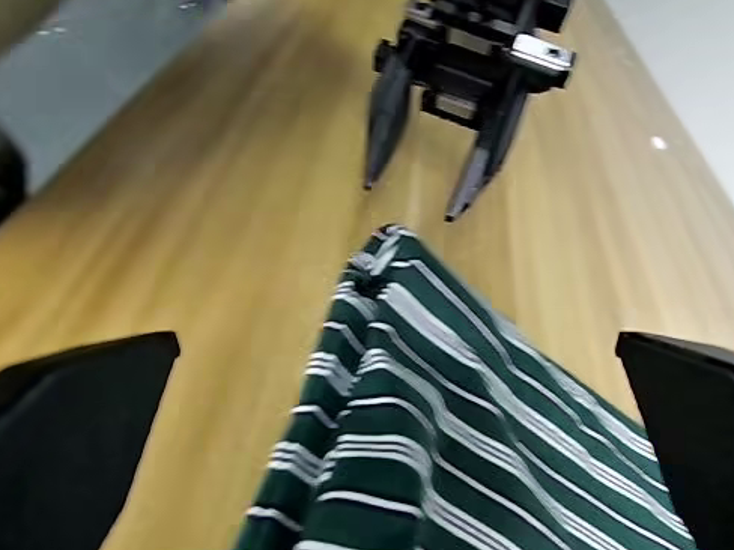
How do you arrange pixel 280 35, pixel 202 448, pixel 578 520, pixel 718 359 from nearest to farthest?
pixel 718 359 → pixel 202 448 → pixel 578 520 → pixel 280 35

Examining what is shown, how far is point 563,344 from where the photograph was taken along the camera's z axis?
315 millimetres

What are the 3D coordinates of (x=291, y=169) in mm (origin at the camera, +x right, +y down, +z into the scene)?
(-44, -61, 269)

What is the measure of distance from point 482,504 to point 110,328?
169 millimetres

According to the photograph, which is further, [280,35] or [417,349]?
[280,35]

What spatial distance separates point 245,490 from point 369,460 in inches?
1.91

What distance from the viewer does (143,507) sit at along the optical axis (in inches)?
5.23

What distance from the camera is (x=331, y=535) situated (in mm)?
153

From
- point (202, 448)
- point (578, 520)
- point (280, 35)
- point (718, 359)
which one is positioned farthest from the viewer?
point (280, 35)

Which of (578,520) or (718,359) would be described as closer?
(718,359)

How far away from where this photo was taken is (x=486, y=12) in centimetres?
25.9

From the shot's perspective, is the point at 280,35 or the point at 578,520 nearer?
the point at 578,520

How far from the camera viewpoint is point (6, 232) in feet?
0.520

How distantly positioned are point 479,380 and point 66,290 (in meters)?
0.189

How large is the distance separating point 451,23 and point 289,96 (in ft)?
0.366

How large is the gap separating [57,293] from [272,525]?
0.110 metres

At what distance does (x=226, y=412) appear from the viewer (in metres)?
0.165

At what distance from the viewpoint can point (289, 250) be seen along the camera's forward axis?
0.231 metres

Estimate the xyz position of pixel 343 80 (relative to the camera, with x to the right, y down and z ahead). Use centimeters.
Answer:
(-1.8, -14.9, 36.4)

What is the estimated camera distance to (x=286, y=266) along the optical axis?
22.3 centimetres

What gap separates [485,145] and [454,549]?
0.195 m

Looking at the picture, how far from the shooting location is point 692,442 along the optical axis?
7.4cm

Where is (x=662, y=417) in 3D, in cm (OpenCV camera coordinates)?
(5.3, 2.6, 8.2)
